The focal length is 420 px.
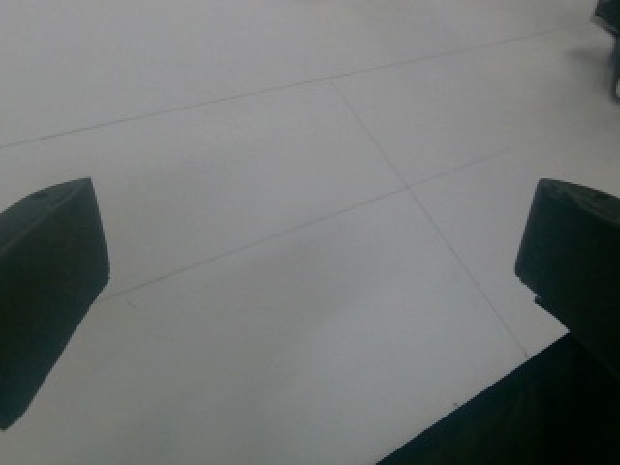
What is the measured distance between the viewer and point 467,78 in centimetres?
31.7

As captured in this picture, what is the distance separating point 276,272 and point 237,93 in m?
0.117

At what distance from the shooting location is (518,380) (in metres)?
0.204

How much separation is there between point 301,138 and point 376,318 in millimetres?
112

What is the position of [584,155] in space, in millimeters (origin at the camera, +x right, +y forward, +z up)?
(192, 305, 54)

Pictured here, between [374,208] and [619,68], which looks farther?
[619,68]

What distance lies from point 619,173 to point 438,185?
14.8 cm

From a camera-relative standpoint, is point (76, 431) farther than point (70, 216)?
Yes

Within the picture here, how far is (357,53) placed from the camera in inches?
11.79

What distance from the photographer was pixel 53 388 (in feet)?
0.497

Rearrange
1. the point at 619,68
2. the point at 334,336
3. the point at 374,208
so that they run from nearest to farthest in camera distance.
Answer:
the point at 334,336 → the point at 374,208 → the point at 619,68

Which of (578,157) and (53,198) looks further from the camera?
(578,157)

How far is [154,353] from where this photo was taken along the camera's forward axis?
0.548 feet

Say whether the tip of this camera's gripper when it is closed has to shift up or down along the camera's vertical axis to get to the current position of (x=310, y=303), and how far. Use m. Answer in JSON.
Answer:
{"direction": "down", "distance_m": 0.038}

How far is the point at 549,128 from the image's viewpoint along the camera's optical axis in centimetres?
31.1

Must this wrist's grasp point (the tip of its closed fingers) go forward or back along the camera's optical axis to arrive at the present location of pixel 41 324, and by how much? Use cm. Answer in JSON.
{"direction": "back", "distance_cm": 4.3}

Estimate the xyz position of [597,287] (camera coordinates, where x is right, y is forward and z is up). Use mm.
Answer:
(47, 71, -9)

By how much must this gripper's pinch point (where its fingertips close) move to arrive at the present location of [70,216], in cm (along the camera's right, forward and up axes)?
(-4.1, -3.5, -0.2)

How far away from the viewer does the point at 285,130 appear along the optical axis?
0.246 meters

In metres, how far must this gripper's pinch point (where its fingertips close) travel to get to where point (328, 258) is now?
0.105

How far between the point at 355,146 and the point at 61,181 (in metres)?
0.160

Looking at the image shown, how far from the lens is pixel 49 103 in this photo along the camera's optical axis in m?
0.213

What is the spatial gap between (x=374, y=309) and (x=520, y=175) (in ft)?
0.484

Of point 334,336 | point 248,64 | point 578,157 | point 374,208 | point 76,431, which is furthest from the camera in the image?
point 578,157

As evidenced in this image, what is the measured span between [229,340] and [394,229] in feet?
0.350

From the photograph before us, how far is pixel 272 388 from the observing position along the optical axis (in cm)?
17.3

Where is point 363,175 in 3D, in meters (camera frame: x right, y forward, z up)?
(0.030, 0.244, 0.033)
